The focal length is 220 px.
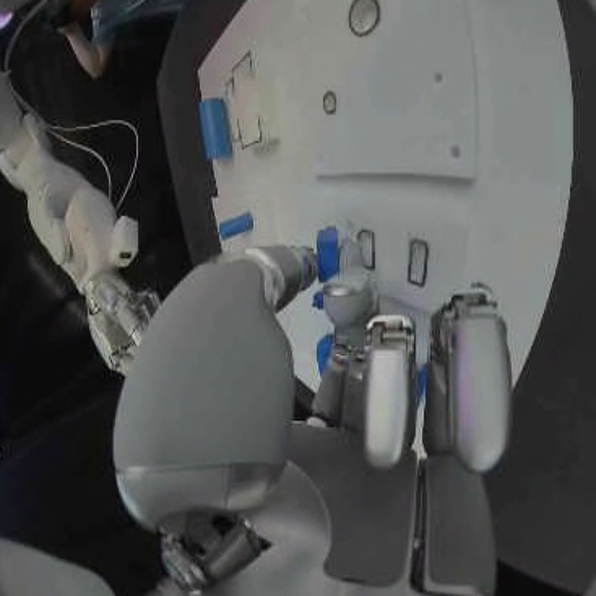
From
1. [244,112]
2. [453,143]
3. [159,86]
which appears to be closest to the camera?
[453,143]

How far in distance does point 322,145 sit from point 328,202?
0.112 ft

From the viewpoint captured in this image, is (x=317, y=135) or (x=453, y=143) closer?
(x=453, y=143)

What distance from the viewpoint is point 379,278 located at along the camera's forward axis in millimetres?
147

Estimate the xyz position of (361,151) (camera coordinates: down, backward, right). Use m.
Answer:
(-0.072, -0.121, 0.039)

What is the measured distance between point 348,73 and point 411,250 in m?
0.096

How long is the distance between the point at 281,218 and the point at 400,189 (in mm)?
117

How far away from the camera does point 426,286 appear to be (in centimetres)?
12.3

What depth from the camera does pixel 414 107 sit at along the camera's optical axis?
8.9 centimetres

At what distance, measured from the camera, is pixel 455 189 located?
0.094 meters

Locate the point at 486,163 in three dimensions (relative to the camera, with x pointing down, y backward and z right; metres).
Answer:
(-0.054, -0.078, 0.093)

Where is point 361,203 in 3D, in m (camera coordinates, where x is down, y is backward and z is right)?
(-0.051, -0.139, 0.042)

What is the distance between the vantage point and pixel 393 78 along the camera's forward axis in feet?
0.295

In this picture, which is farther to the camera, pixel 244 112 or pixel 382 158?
pixel 244 112

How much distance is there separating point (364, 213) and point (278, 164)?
3.62 inches

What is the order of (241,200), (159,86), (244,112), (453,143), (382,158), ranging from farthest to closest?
(159,86), (241,200), (244,112), (382,158), (453,143)

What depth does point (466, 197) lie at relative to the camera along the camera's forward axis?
0.090 metres

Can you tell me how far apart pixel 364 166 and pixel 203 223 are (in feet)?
1.118

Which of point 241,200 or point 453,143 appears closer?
point 453,143

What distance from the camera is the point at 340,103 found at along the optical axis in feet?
0.387

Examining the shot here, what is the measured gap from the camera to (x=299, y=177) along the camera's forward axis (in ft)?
0.564

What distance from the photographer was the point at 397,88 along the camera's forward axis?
3.58 inches

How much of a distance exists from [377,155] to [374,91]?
1.20 inches
